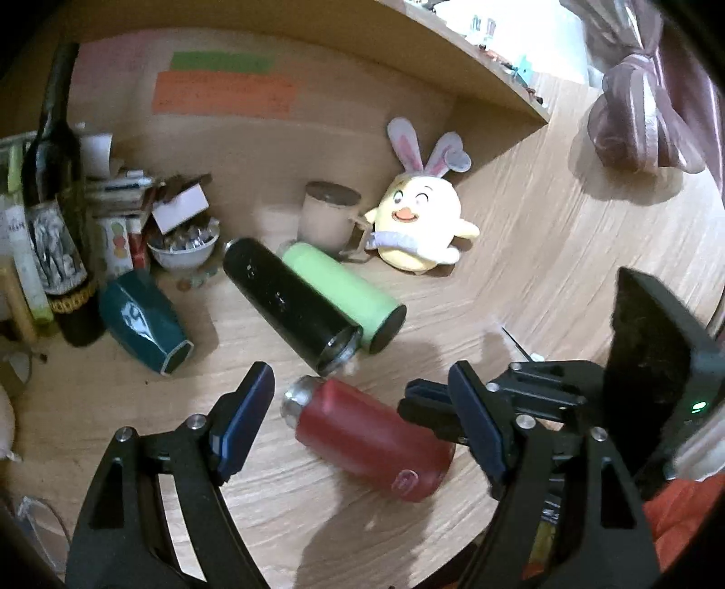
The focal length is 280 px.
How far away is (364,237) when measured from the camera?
1.371 feet

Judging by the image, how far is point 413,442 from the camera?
15.2 centimetres

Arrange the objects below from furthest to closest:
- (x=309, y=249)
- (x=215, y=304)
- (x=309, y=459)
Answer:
(x=309, y=249)
(x=215, y=304)
(x=309, y=459)

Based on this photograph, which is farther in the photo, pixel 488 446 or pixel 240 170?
pixel 240 170

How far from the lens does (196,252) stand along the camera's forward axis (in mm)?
303

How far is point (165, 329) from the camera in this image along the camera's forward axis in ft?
0.64

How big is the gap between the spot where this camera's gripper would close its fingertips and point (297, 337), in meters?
0.14

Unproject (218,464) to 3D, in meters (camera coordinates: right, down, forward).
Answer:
(-0.042, 0.050, 0.061)

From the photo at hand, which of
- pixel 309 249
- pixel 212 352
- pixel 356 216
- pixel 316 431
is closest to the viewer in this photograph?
pixel 316 431

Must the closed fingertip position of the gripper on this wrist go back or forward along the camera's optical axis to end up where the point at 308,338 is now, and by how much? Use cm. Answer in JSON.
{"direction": "forward", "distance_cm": 12.1}

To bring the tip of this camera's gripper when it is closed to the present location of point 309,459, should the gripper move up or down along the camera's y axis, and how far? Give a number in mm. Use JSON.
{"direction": "down", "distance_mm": 102}

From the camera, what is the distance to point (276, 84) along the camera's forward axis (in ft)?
1.00

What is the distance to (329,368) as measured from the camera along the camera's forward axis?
0.934 ft

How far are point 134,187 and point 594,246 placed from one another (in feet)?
1.97

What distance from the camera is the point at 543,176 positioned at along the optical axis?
1.155 feet

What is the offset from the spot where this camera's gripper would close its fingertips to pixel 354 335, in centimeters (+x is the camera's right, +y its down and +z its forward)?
(-0.8, 1.0, 16.5)

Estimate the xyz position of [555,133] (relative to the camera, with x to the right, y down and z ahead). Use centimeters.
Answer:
(31.1, -25.7, 31.1)

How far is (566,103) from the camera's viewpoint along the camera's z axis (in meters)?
0.28

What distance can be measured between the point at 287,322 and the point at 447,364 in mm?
208

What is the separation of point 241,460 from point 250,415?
1.8 centimetres

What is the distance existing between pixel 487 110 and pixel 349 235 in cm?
36.2

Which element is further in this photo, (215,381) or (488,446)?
(215,381)

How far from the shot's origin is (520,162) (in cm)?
38.1

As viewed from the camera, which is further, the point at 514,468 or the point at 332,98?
the point at 332,98

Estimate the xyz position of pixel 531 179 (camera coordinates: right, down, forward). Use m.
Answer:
(0.280, -0.189, 0.372)

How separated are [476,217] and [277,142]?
37.1 centimetres

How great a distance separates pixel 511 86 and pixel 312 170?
1.106ft
